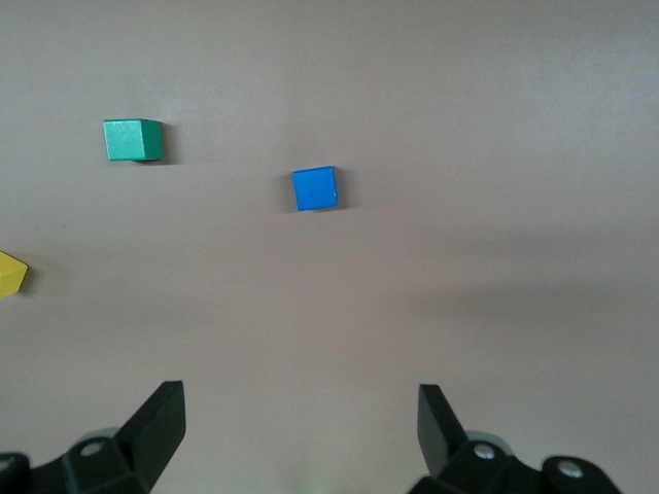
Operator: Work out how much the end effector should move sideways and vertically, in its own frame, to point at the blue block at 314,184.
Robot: Left by 0.8cm, then up by 10.0cm.
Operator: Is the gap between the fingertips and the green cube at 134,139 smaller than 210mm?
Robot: No.
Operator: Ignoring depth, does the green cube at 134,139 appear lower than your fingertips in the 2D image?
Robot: No.
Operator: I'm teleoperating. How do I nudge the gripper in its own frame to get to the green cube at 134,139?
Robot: Left by 23.1cm, then up by 15.6cm, then forward by 34.9cm.
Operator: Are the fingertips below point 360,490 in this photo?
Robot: No.
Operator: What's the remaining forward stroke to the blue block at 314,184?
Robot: 35.2cm.
